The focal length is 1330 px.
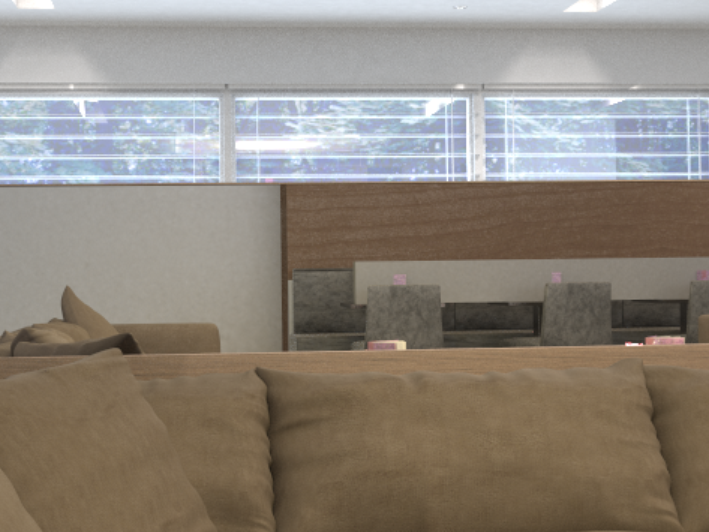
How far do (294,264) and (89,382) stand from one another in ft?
1.95

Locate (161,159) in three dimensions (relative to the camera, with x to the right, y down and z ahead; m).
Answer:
(-1.33, -0.73, 9.04)

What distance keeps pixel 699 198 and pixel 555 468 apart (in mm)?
709

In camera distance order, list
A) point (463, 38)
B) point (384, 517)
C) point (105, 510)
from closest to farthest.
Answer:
point (105, 510) → point (384, 517) → point (463, 38)

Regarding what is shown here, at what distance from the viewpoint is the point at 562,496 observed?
220 cm

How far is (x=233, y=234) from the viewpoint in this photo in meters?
2.49

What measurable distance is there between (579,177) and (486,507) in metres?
7.45

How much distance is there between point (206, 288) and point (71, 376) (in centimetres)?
51

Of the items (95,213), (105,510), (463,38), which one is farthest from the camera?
(463,38)

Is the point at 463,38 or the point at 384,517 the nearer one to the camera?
the point at 384,517

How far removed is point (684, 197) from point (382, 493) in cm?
90

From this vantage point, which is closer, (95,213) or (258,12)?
(95,213)

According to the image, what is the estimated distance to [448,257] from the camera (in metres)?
2.55

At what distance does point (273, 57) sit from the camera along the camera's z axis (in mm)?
8981

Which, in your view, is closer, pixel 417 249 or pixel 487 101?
pixel 417 249

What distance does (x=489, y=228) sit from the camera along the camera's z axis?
2.56 m

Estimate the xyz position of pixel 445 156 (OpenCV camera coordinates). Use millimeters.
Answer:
(639, -768, 9306)

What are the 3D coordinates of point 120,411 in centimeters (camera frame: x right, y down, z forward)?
(-36, 22, 202)

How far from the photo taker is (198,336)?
8.15 feet

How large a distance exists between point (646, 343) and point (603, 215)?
0.87 feet

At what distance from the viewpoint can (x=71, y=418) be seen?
1.93m

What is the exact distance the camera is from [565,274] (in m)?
2.58

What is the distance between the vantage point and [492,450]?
86.5 inches
